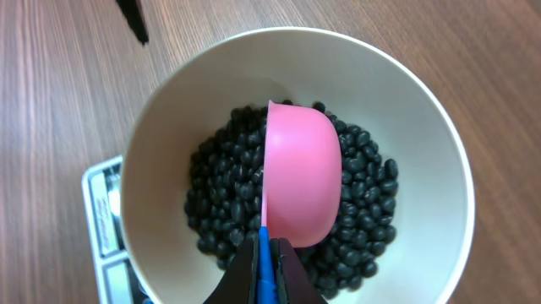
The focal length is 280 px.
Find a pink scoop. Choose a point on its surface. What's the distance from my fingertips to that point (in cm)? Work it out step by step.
Where the fingertips would meet: at (267, 252), depth ≈ 9.5 cm
Pink scoop: at (303, 157), depth ≈ 12.3 cm
Ahead = object depth − fingertip depth = 12.3 − 9.5 = 2.8 cm
Right of the fingertips ≈ 1.6 cm
Down from the fingertips ≈ -3.2 cm
Straight-line distance = √(ahead² + right² + down²) = √(2.8² + 1.6² + (-3.2)²) = 4.5 cm
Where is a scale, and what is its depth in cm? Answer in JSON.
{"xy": [121, 290], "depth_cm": 19.1}
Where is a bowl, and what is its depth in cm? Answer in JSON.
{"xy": [301, 64], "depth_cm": 17.4}
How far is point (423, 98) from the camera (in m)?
0.142
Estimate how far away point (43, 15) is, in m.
0.295
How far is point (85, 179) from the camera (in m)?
0.219
